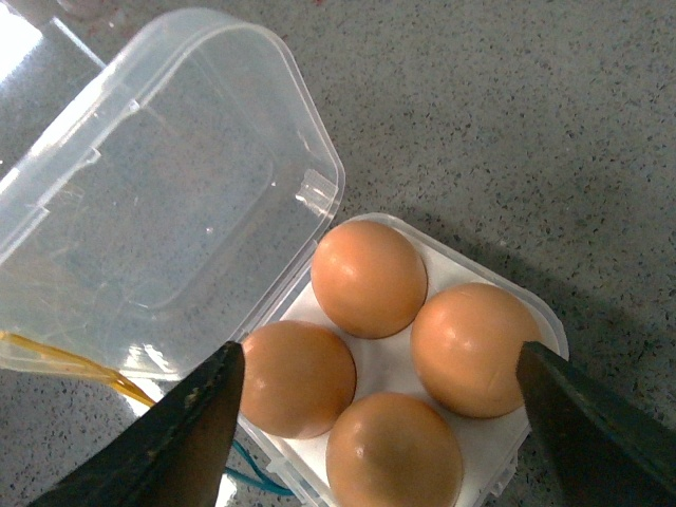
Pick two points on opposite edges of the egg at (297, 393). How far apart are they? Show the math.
Physical size ≈ 3.9 cm
Edge pixels: (296, 438), (301, 322)
Apparent size = √((301 − 296)² + (438 − 322)²) = 116 px
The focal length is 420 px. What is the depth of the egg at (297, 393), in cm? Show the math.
Depth = focal length × physical size ÷ apparent size = 420 × 3.9 ÷ 116 = 14.1 cm
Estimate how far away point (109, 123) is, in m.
0.082
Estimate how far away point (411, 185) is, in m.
0.217
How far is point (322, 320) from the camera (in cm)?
16.4
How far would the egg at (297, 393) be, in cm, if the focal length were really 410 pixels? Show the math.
Depth = focal length × physical size ÷ apparent size = 410 × 3.9 ÷ 116 = 13.8 cm
